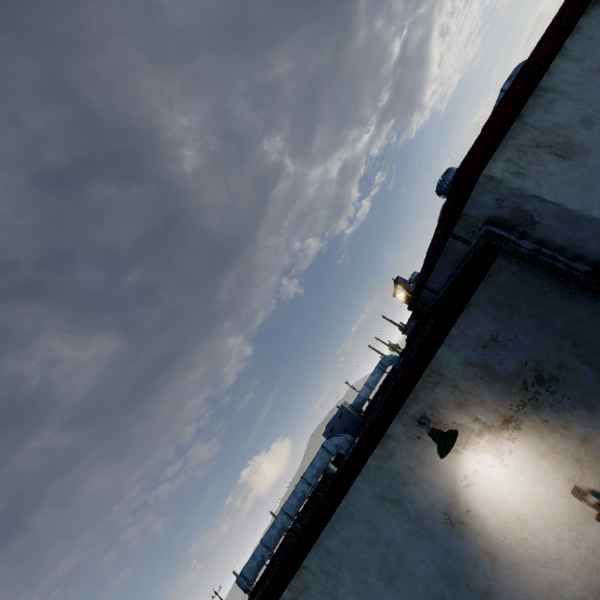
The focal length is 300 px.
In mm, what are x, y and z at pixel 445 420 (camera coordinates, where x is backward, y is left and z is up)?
(-4637, -2253, -1862)

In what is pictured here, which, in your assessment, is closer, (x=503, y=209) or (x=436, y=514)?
(x=503, y=209)

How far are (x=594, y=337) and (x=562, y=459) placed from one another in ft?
5.83

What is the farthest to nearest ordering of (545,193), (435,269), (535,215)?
1. (435,269)
2. (535,215)
3. (545,193)

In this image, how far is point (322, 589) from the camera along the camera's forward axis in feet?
15.4

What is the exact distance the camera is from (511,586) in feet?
13.3

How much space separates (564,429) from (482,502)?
5.10 feet

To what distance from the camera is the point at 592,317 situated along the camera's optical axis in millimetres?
4352

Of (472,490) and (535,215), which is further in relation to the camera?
(472,490)

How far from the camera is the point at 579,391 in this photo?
4.24m

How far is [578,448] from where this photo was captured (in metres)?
4.13

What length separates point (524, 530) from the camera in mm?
4137

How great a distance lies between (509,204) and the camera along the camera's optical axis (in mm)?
3787

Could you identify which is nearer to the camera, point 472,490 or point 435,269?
point 472,490

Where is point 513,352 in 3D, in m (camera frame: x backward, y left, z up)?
(-4.55, -3.24, -0.80)

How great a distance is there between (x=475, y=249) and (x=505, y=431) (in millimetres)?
2855

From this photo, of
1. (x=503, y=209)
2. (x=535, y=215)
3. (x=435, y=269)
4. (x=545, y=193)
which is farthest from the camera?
(x=435, y=269)

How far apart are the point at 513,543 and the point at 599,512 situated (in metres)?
1.14

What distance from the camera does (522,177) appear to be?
11.4ft

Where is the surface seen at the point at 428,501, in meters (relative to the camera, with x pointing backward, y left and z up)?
(-4.51, -1.94, -3.02)

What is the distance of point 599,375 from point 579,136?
3197 mm

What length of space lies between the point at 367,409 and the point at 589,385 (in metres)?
9.17

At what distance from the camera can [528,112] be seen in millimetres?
3588
